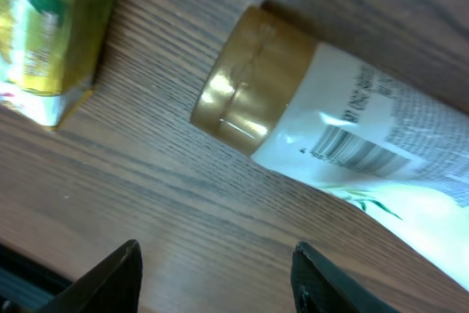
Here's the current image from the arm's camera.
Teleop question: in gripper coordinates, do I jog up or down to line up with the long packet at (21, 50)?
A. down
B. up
B
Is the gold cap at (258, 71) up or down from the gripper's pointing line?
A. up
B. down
A
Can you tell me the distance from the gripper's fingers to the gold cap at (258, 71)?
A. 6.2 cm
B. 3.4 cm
A
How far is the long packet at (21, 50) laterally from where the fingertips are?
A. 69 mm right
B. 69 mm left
B
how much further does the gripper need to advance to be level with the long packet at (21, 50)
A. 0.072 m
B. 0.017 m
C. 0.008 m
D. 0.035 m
D
